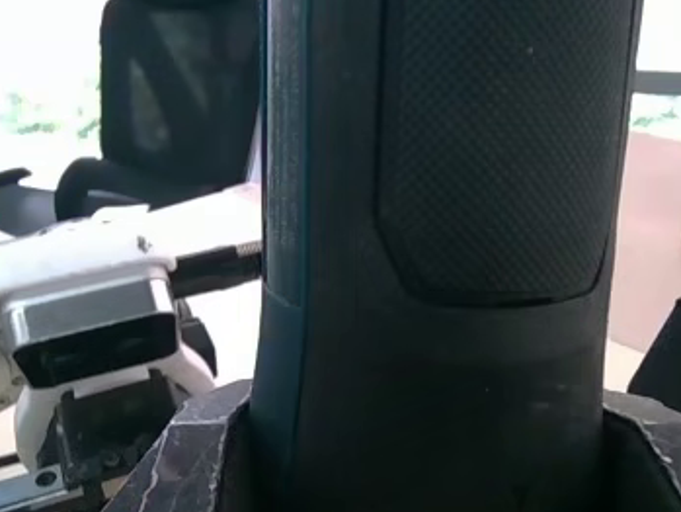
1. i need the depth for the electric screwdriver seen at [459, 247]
6.5 cm
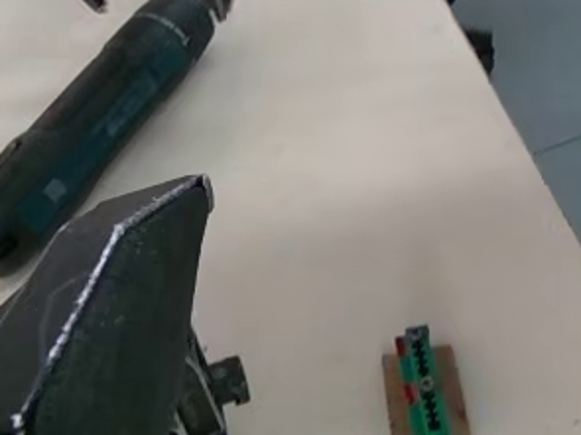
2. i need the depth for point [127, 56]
38.3 cm
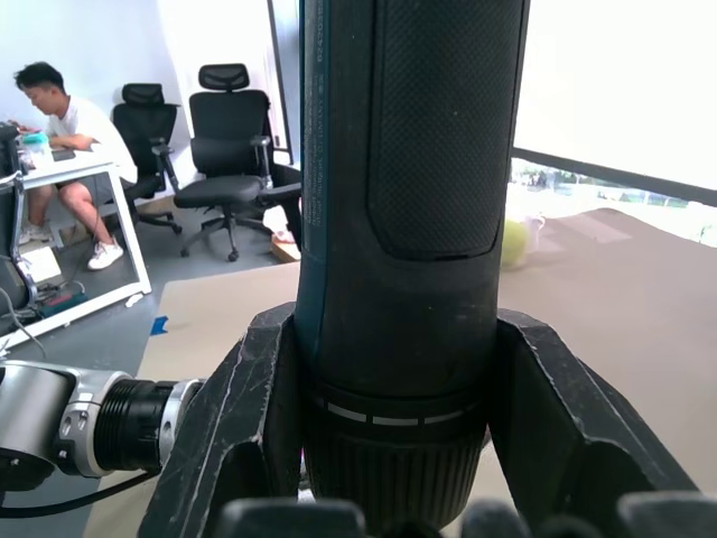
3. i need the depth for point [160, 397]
29.5 cm
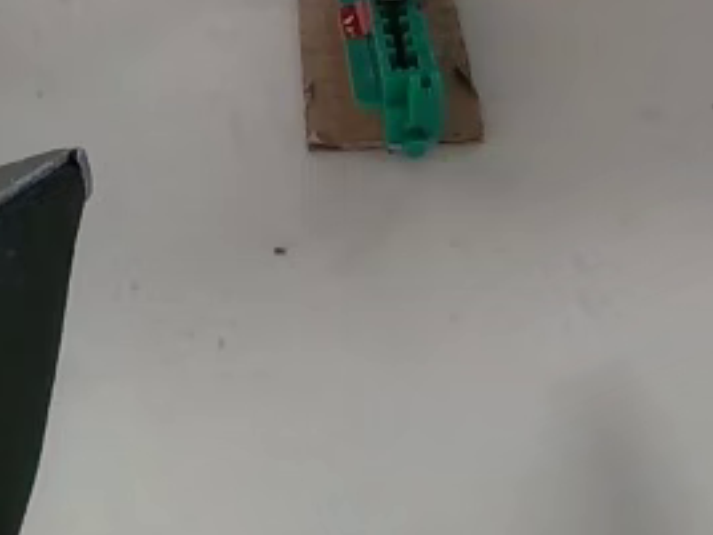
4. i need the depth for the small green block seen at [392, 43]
15.7 cm
